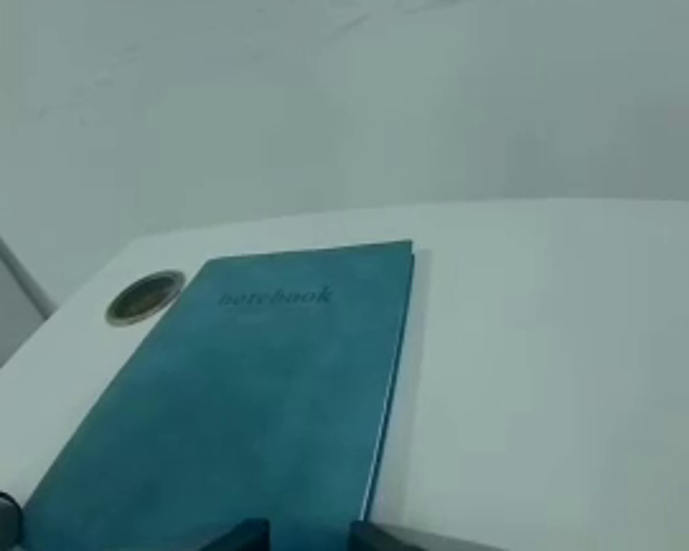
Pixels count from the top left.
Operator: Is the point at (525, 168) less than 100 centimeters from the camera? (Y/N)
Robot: Y
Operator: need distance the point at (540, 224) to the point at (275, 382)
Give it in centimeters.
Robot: 19.6 centimeters or so.
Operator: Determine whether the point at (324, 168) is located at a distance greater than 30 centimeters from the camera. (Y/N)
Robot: Y
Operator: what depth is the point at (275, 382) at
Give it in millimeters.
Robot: It's roughly 156 millimeters from the lens.
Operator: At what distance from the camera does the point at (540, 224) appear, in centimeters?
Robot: About 24.2 centimeters.
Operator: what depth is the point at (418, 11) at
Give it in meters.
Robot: Maybe 0.383 meters.
